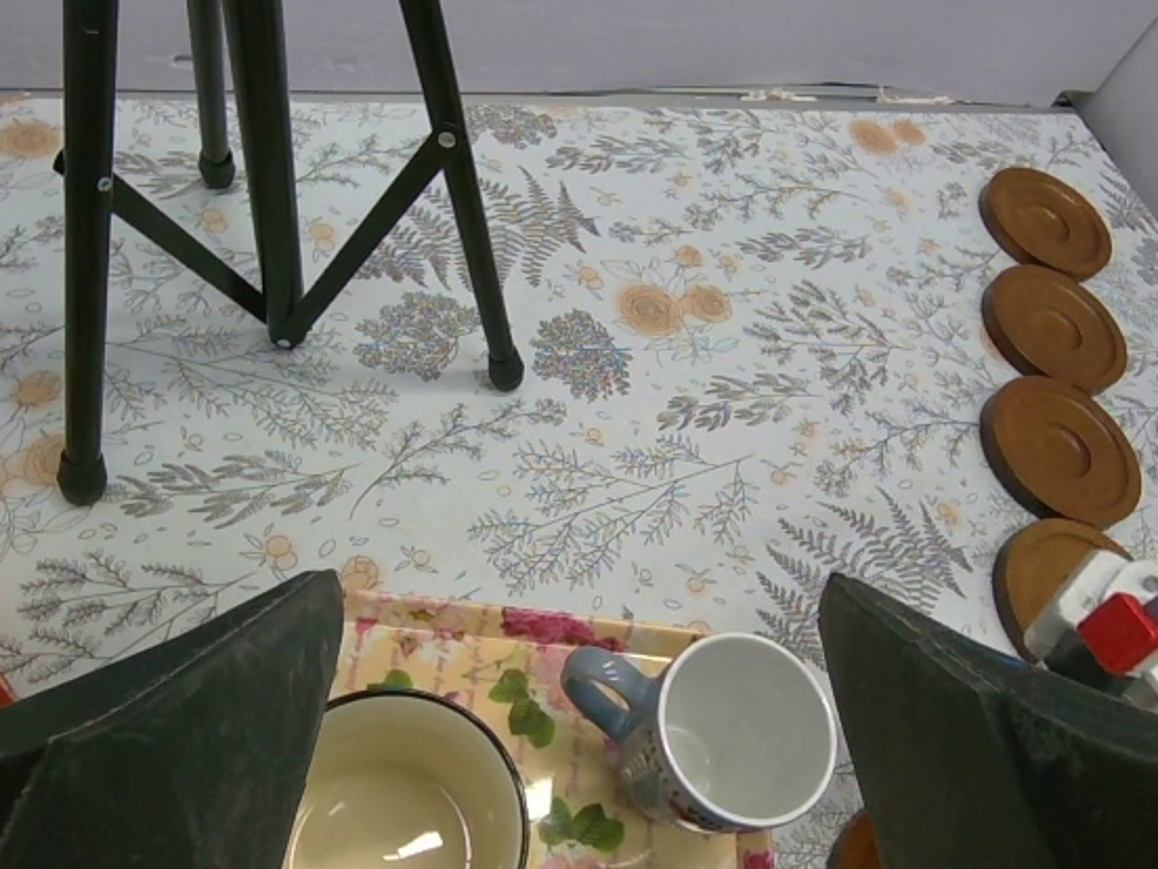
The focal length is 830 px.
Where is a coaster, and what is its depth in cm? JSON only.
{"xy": [1052, 328], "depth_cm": 57.9}
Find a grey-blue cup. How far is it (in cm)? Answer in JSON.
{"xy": [728, 739], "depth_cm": 33.6}
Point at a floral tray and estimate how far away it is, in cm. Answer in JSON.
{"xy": [603, 859], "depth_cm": 33.9}
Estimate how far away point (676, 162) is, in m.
0.566
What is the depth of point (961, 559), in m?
0.468
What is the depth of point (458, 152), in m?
0.309
